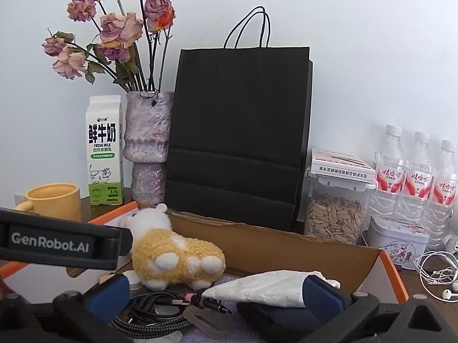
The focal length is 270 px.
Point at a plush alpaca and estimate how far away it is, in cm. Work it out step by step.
Location: (166, 258)
Edge pixels: (143, 284), (182, 236)
Size in the image = sqrt((182 - 143)^2 + (284 - 236)^2) = 62 px
Actual size ≈ 6.5 cm
Distance = focal length * actual size / size in the image = 270 * 6.5 / 62 = 28.3 cm
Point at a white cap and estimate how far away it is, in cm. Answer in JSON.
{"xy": [393, 130], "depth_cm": 40.8}
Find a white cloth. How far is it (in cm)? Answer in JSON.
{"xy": [276, 288], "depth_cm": 19.4}
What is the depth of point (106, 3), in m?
0.576
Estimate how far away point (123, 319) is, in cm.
22.7
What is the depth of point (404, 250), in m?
0.363
